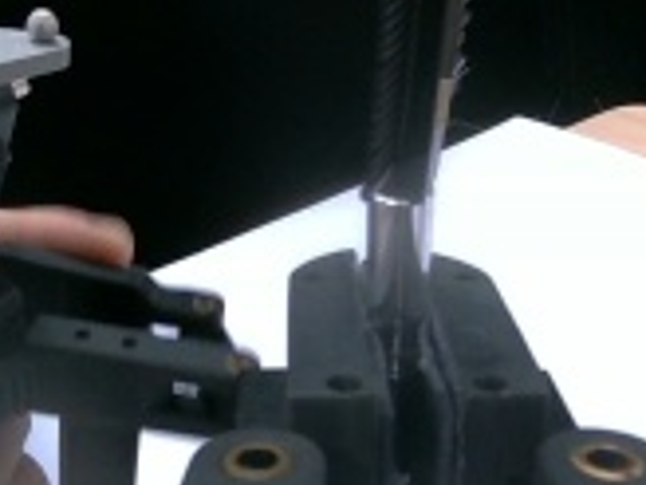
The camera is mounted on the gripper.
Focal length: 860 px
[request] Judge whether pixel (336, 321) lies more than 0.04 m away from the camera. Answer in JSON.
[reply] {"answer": true}
